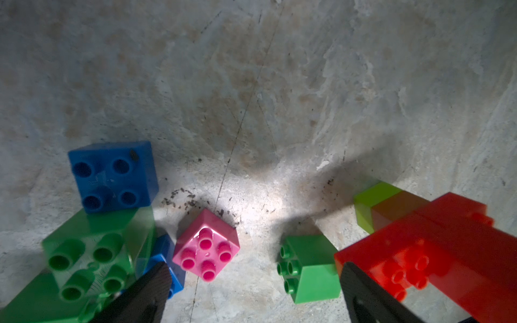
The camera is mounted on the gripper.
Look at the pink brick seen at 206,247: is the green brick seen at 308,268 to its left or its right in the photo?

right

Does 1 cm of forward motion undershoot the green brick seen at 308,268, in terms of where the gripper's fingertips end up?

yep

